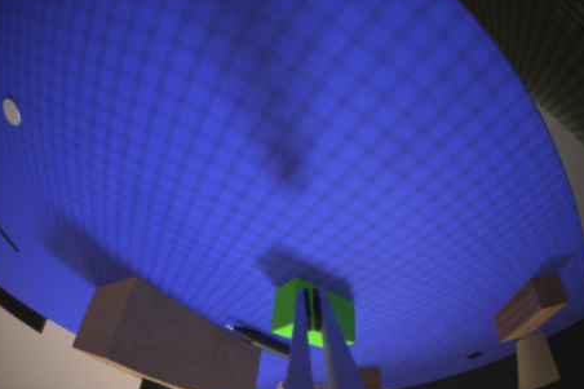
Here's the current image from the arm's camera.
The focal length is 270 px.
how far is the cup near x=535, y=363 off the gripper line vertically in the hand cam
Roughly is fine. 9 inches down
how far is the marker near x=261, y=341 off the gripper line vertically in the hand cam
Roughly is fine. 6 inches down
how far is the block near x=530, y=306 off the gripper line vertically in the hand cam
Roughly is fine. 2 inches down
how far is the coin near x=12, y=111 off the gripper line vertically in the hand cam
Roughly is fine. 4 inches up
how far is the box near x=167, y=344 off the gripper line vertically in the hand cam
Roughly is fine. 4 inches down
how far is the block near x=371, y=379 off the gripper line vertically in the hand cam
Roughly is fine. 12 inches down
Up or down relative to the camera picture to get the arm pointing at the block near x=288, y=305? Down
